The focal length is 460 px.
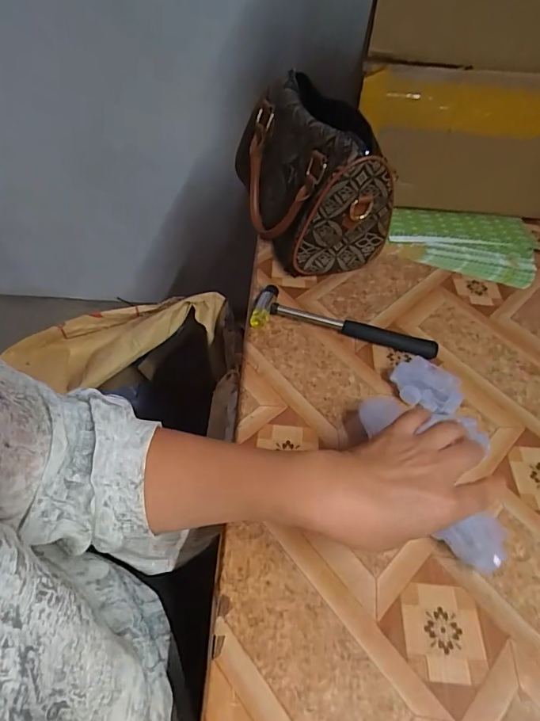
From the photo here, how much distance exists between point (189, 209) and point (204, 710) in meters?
1.566

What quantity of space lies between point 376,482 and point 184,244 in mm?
1564

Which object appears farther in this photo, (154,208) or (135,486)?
(154,208)

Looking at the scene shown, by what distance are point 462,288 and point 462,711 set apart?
1.521 feet

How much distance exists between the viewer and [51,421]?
0.285m

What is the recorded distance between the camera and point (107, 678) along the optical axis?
0.881 ft

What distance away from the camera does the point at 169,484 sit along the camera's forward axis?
1.010 feet

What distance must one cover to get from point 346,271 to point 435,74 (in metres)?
0.277

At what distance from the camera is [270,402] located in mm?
458

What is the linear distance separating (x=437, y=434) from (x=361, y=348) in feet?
0.679

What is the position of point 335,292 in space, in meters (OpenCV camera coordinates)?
(0.083, -0.086, 0.580)

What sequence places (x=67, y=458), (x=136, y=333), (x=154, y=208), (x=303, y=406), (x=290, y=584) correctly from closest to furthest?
(x=67, y=458) → (x=290, y=584) → (x=303, y=406) → (x=136, y=333) → (x=154, y=208)

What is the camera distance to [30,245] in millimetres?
1736

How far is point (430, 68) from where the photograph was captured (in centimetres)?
58.3

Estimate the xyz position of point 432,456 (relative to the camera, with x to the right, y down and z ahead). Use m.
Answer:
(0.110, 0.065, 0.308)

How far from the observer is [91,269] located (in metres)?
1.845

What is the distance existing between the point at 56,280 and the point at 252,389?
5.370 feet

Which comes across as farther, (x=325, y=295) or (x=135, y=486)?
(x=325, y=295)

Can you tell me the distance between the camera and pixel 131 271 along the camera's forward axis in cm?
182.7

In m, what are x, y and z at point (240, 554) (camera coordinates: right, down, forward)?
(-0.023, 0.152, 0.357)

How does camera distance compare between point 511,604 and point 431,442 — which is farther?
point 511,604

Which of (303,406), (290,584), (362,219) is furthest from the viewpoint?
(362,219)

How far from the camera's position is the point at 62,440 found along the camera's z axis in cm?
28.6
